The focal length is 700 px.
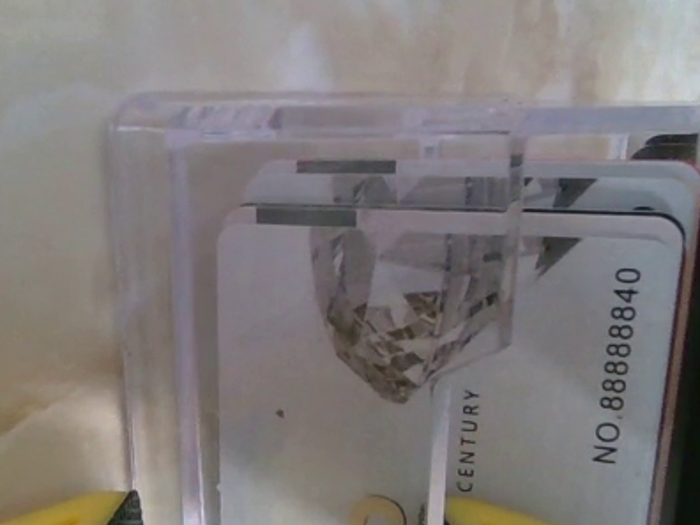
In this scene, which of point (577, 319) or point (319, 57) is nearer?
point (577, 319)

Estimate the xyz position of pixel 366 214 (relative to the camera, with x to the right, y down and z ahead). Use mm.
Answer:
(2, -6, 86)

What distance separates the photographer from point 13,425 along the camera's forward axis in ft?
0.264

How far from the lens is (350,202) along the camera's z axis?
86 millimetres

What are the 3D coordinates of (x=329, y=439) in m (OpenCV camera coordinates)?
(-0.003, 0.023, 0.089)

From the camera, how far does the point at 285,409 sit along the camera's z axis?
3.47 inches

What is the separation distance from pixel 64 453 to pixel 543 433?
61 millimetres

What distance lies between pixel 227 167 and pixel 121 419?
37mm

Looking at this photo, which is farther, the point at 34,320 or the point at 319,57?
the point at 319,57

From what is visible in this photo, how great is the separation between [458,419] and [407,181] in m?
0.031

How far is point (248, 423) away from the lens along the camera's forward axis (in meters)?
0.088

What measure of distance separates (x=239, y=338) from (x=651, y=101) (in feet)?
0.544

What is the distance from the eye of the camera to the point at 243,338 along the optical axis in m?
0.087

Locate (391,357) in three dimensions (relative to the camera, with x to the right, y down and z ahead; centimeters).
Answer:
(0.5, 1.2, 8.7)

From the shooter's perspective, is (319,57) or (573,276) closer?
(573,276)

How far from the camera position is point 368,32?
0.382 feet

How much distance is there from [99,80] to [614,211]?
64 millimetres

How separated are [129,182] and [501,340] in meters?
0.051

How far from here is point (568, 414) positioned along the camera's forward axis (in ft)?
0.294

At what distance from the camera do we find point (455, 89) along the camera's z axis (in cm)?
13.7

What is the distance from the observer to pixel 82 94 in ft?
0.266
